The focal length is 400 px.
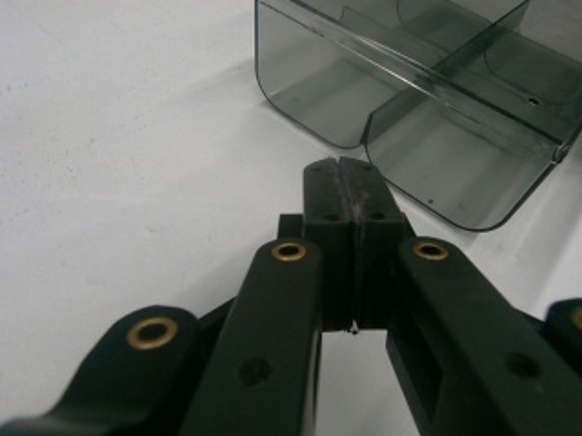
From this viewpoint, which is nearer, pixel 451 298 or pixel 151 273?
pixel 451 298

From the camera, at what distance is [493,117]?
0.111 m

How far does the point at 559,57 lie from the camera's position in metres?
0.229

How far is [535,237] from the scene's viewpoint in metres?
0.151

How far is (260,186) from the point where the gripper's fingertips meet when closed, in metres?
0.051

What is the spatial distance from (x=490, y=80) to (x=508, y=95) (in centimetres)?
1.3

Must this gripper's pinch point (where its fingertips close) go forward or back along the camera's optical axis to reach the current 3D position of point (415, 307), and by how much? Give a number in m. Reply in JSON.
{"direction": "back", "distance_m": 0.041}

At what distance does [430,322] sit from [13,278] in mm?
118

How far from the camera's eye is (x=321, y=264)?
7.3 cm

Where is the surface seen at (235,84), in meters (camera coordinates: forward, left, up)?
(0.191, 0.026, 0.064)

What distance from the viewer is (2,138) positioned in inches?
6.04

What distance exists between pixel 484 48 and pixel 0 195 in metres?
0.235

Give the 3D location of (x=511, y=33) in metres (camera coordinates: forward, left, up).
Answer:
(0.233, -0.136, 0.114)

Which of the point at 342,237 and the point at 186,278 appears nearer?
the point at 342,237

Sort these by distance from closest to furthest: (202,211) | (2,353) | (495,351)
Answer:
(495,351) < (2,353) < (202,211)

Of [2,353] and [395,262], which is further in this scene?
[2,353]

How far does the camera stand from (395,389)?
11.0 cm

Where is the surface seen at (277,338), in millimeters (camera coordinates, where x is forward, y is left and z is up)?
(55, 2, -17)

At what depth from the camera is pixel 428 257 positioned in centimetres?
7.3

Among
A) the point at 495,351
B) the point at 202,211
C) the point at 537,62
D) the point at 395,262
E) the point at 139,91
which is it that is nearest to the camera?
the point at 495,351

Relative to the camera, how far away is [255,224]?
0.462ft

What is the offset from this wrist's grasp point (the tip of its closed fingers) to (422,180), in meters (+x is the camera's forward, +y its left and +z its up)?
(0.039, -0.038, 0.010)

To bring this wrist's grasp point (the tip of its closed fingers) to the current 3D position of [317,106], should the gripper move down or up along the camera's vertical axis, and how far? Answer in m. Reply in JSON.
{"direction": "up", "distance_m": 0.041}

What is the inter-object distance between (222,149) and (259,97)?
4.0 cm

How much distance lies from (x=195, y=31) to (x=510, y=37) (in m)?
0.186

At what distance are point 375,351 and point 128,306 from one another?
0.242 feet

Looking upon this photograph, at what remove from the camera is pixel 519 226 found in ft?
0.504
